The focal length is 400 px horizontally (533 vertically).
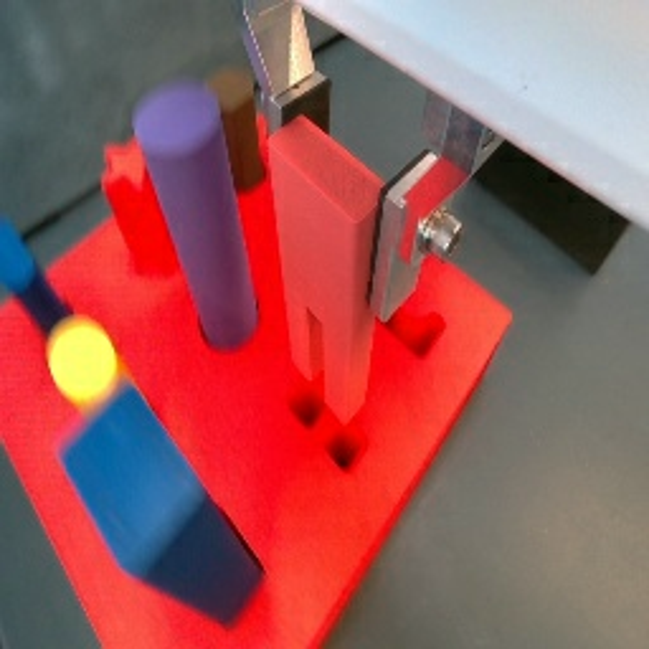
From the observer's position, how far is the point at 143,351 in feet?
0.74

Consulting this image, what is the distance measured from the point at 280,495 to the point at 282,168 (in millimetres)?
117

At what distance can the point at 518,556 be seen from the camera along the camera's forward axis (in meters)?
0.22

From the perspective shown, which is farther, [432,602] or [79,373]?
[432,602]

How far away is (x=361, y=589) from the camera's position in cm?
21.5

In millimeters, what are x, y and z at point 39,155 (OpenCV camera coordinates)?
(-232, -108, 329)

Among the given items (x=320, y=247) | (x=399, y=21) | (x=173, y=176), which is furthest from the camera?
(x=173, y=176)

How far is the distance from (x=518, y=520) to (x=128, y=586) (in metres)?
0.21

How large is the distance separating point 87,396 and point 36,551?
0.12 m

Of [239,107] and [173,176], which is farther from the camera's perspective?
[239,107]

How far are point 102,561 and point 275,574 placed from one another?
0.08 m

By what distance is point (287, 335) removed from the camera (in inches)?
8.93

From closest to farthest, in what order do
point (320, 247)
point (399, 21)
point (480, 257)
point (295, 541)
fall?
point (399, 21)
point (320, 247)
point (295, 541)
point (480, 257)

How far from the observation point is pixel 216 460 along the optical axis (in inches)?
7.75

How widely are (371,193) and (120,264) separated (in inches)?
7.84

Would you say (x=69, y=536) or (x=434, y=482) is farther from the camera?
(x=434, y=482)

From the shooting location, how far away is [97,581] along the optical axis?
17.4 cm

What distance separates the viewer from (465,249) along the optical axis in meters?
0.32

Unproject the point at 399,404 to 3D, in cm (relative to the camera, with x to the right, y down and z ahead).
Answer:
(4.3, 3.0, 20.8)

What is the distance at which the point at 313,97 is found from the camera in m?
0.13

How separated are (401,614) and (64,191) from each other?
35.7 centimetres

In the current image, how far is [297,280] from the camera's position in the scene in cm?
14.7

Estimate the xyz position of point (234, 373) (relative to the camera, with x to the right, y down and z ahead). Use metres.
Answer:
(-0.045, 0.019, 0.217)
